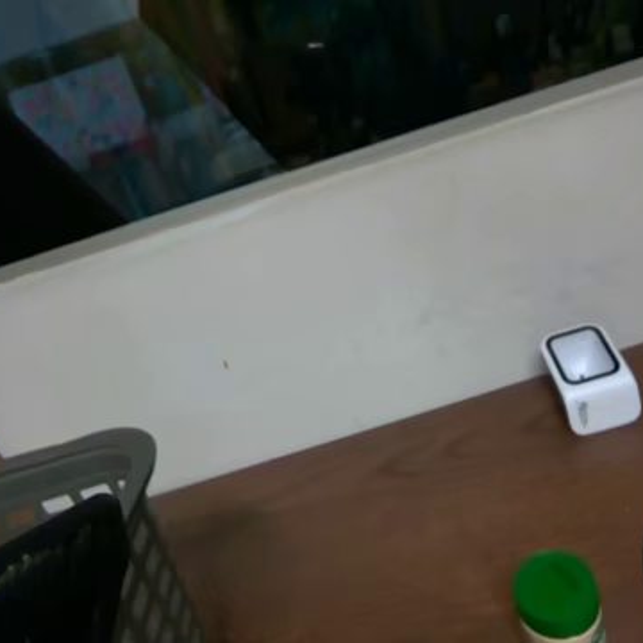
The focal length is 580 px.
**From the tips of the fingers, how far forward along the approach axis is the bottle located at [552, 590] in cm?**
24.3

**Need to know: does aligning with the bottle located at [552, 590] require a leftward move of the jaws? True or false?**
false

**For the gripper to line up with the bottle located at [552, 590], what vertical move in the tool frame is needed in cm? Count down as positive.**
+31.6

